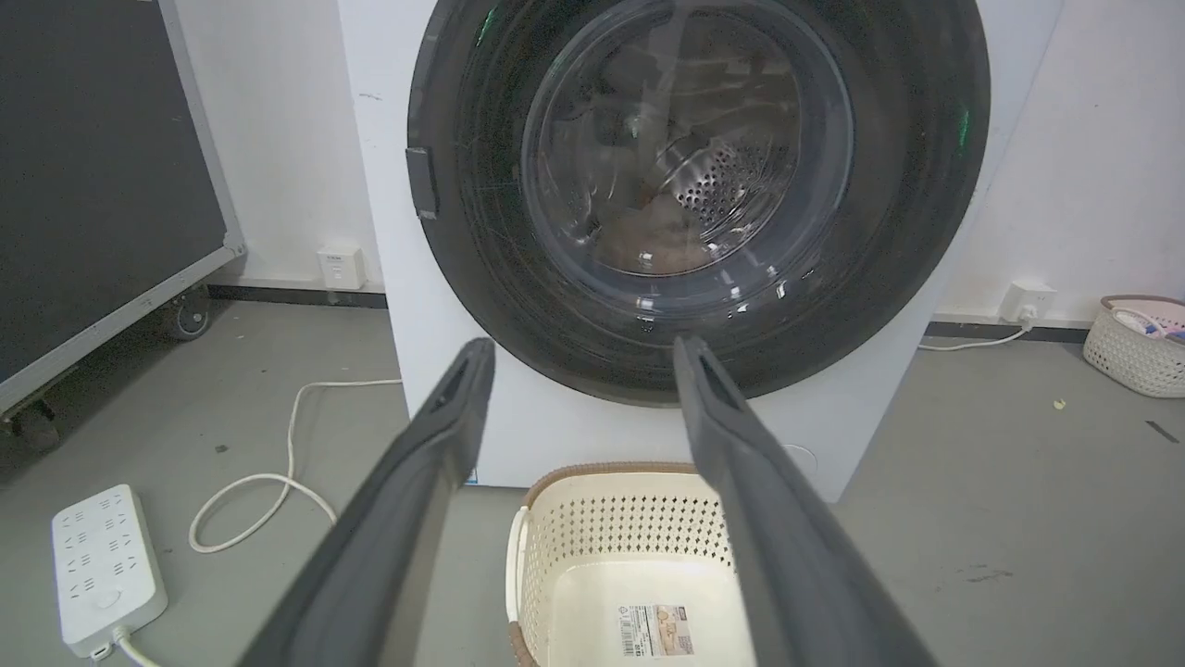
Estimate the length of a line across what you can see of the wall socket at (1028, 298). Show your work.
True size ~ 10.6 cm
Opposite edges: (1019, 323), (1035, 281)
Apparent size = sqrt((1035 - 1019)**2 + (323 - 281)**2) = 45 px
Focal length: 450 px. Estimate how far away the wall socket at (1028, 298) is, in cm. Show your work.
Distance from the camera = focal length * true size / apparent size = 450 * 10.6 / 45 = 106.0 cm
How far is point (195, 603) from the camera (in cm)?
51.3
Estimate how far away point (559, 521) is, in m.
0.550
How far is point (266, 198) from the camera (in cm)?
96.0
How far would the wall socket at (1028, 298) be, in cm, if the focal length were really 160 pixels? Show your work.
Distance from the camera = focal length * true size / apparent size = 160 * 10.6 / 45 = 37.7 cm
